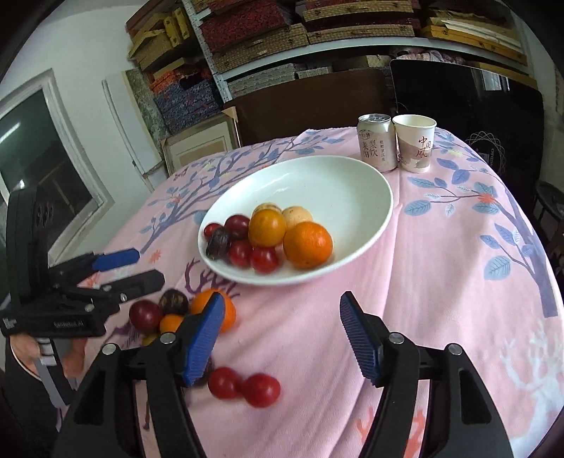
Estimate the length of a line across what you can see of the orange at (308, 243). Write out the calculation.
True size ≈ 4.6 cm
Endpoints: (287, 258), (327, 231)
Size in pixels = sqrt((327 - 287)^2 + (258 - 231)^2) = 48 px
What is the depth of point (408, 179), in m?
0.28
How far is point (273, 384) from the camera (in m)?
0.13
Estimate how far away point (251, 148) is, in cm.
57.6
